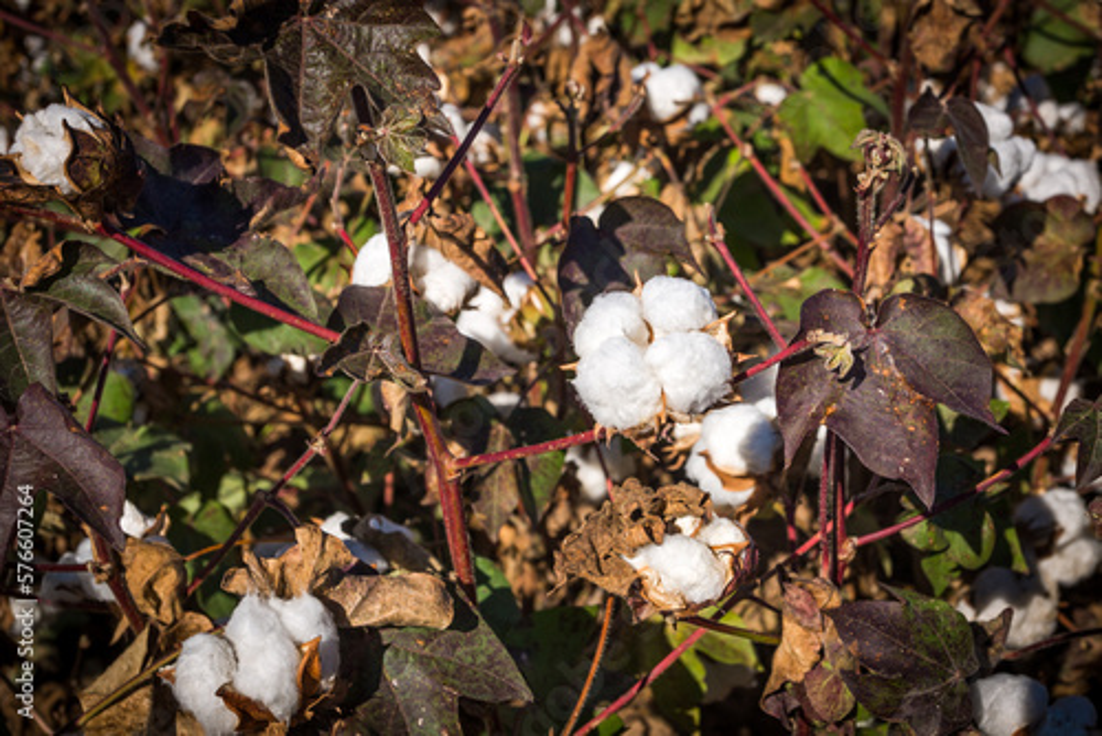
The curled dry leaf located at column 155, row 580 lies at roughly 0.523 m from the camera.
A string stretched from the dark purple leaf located at column 882, row 382 to the curled dry leaf located at column 155, row 580 would measure 0.310 m.
The distance between the lens and the dark purple leaf located at column 882, row 382 is 0.472 m.
The range from the camera to the spot at pixel column 651, row 230 is 0.564 m.
The spot at pixel column 371, row 302 appears at a camera distance of 0.521 m.
